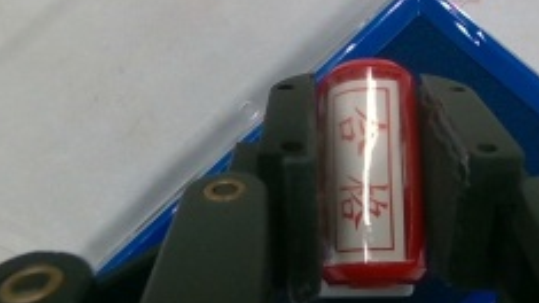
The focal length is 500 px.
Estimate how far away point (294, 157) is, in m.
0.08
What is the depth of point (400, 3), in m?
0.15
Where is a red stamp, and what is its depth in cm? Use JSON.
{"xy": [368, 184], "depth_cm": 10.0}
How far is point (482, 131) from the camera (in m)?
0.09
